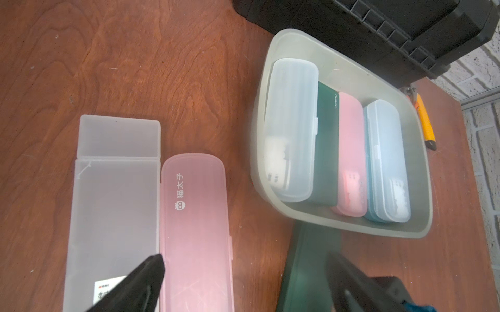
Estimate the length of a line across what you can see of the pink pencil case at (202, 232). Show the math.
True size ≈ 7.6 cm
Edges: (160, 232), (229, 232)
Size in pixels = 229 − 160 = 69 px
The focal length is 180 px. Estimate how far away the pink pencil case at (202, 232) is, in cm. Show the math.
Depth = focal length × true size / size in pixels = 180 × 7.6 / 69 = 19.8 cm
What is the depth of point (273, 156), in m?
0.244
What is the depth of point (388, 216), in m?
0.290
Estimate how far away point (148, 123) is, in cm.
19.4
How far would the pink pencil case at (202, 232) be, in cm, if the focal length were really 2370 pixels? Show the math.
Depth = focal length × true size / size in pixels = 2370 × 7.6 / 69 = 261.0 cm
